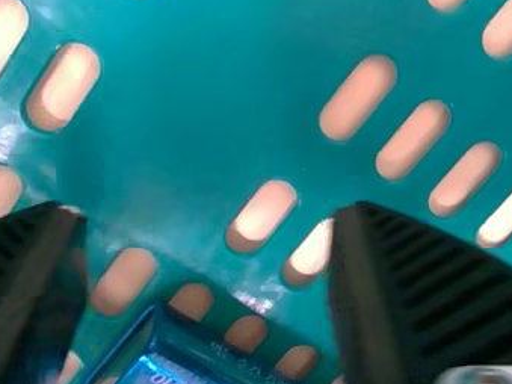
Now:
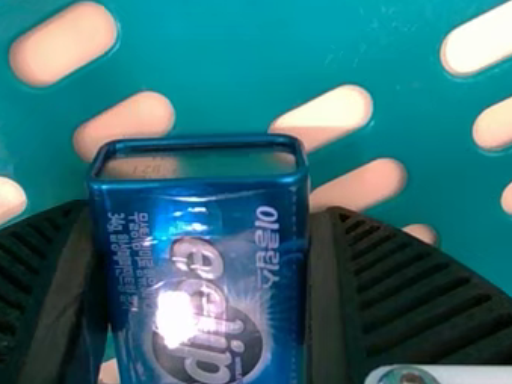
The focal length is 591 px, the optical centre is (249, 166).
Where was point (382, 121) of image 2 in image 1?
[305, 195]
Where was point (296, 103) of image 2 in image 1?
[236, 210]
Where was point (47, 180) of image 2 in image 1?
[87, 336]
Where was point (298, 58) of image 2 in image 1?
[220, 179]
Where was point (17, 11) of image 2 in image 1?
hidden
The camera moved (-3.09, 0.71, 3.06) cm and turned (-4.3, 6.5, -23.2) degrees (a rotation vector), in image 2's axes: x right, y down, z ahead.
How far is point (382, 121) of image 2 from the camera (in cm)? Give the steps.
In image 1: (305, 195)
Lens distortion: small
Corrected for the turn = (305, 195) rotated by (4.3, -6.5, 23.2) degrees = (233, 158)
Shift in x = 233 − 382 = -149 px
Pixels from centre = 233 − 249 = -16 px
Depth = (focal length × move right − pixels from centre × move ahead) / shift = (591 × (-3.09) − (-16) × 3.06) / (-149) = (-1826.19 − (-48.96)) / (-149) = -1777.23 / (-149) = 11.9 cm
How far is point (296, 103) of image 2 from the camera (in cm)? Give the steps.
In image 1: (236, 210)
Lens distortion: small
Corrected for the turn = (236, 210) rotated by (4.3, -6.5, 23.2) degrees = (163, 145)
Shift in x = 163 − 296 = -133 px
Pixels from centre = 163 − 249 = -86 px
Depth = (focal length × move right − pixels from centre × move ahead) / shift = (591 × (-3.09) − (-86) × 3.06) / (-133) = (-1826.19 − (-263.16)) / (-133) = -1563.03 / (-133) = 11.8 cm
